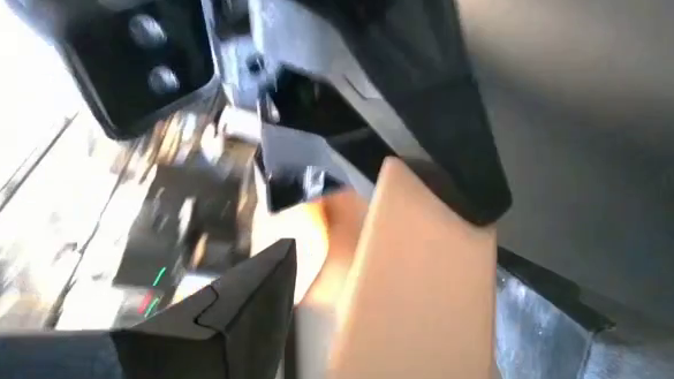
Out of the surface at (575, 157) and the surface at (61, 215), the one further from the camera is the surface at (61, 215).
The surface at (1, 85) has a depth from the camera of 3.44 m.
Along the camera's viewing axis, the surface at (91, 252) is 3.38 m out.
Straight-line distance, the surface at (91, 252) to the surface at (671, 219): 4.02 m.
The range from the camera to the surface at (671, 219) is 0.14 m.
